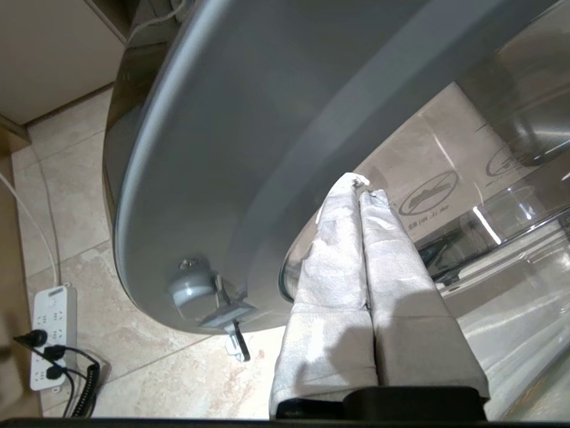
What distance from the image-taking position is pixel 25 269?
3.548 ft

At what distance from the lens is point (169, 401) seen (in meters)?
0.87

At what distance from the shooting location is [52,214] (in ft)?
3.69

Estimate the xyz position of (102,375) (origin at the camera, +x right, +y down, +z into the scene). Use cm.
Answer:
(-41.8, 37.1, 93.1)

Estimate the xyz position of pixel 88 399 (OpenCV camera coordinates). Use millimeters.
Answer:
(-438, 413, 903)

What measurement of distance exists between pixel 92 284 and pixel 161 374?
302mm

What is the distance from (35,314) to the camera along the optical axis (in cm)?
102.3

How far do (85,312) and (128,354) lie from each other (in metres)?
0.17

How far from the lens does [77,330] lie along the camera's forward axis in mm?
986

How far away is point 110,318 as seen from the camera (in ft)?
3.19

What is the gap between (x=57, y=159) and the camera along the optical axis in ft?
3.87

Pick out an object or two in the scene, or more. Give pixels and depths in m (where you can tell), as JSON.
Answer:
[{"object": "tiled floor", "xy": [119, 309], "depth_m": 0.974}, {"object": "clear glass bowl", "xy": [567, 196]}, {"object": "white power strip", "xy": [50, 333], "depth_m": 0.985}]

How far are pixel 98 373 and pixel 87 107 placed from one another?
2.477ft

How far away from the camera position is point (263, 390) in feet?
2.68
